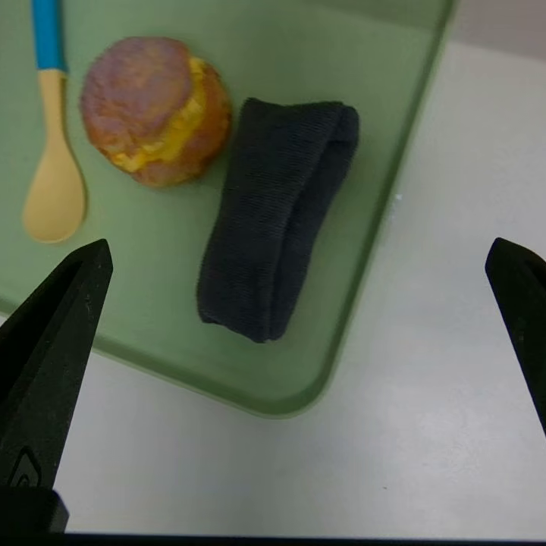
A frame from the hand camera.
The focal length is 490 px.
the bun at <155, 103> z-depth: 9.3 in
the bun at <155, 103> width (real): 2.9 in
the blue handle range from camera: 11.4 in
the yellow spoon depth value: 11.9 in
